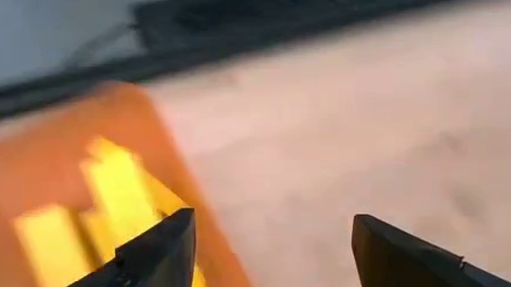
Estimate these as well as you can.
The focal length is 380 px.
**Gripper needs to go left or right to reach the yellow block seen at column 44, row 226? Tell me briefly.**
Left, that's it.

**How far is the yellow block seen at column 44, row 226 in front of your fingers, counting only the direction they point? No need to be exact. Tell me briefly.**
Roughly 11 centimeters.

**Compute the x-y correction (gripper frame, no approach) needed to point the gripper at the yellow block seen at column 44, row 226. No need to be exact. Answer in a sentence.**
It's 14 centimeters to the left and 6 centimeters down.

